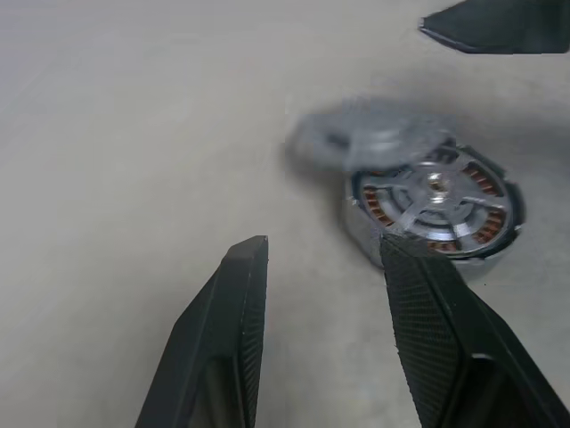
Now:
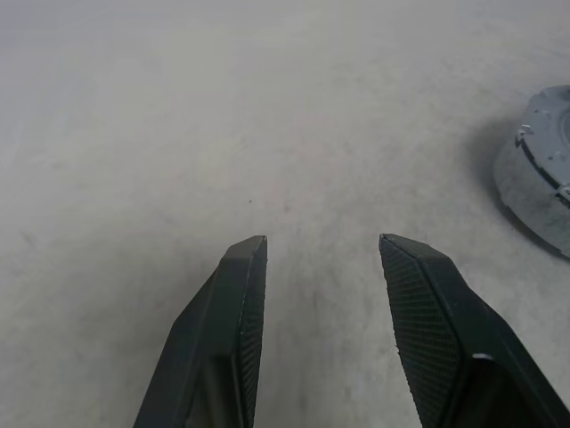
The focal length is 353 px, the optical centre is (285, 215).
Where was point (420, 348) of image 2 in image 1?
on the gripper
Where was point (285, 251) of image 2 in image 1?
hidden
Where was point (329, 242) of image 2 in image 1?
hidden
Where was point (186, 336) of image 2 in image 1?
on the gripper
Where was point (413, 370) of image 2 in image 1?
on the gripper
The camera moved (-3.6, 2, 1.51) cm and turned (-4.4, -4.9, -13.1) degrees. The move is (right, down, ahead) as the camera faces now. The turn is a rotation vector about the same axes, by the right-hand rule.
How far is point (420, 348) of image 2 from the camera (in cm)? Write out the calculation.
Same point in image 1: it moves with the camera, so can't triangulate
Depth ≈ 7.2 cm
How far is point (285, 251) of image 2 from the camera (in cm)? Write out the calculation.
Same point in image 1: hidden, so can't triangulate
Depth ≈ 15.4 cm
